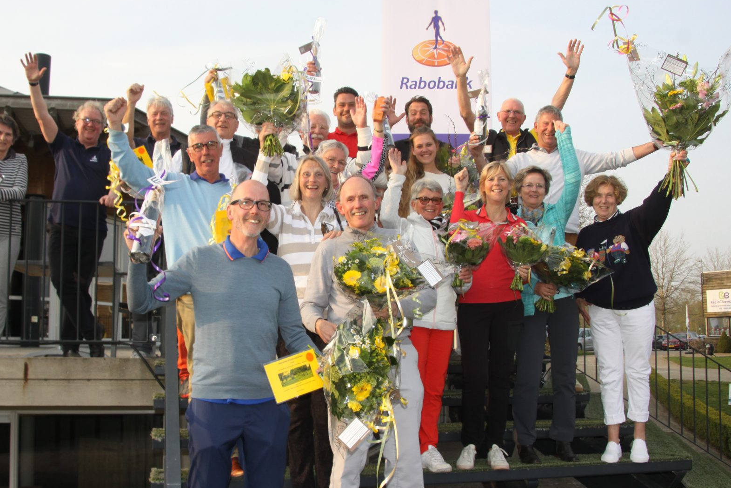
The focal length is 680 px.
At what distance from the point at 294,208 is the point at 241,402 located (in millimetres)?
1265

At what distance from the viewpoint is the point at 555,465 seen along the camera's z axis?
4302 millimetres

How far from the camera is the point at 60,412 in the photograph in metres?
6.36

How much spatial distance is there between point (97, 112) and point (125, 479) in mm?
3507

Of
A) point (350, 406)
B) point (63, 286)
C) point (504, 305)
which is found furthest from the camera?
point (63, 286)

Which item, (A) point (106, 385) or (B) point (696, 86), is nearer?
(B) point (696, 86)

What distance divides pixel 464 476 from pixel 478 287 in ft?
3.76

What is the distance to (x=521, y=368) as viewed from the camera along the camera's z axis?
14.4ft

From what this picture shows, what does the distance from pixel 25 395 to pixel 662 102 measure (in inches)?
200

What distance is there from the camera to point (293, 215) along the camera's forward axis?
3.81m

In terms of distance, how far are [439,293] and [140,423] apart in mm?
3963

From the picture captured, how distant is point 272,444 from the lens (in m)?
2.96

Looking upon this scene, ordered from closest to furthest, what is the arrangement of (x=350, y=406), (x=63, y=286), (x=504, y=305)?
(x=350, y=406) < (x=504, y=305) < (x=63, y=286)

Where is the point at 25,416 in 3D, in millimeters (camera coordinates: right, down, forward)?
(-3197, 1625, 6365)

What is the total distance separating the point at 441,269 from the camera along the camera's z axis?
140 inches

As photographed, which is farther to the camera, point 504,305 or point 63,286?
point 63,286

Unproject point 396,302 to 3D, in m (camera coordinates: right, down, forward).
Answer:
(0.14, 0.27, 3.15)

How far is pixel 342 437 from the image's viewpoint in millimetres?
2943

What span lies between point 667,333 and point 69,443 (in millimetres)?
6001

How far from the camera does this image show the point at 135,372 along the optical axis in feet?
17.2

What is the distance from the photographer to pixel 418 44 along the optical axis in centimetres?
649

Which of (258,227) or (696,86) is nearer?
(258,227)

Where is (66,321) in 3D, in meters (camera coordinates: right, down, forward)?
(-2.34, 0.60, 5.31)
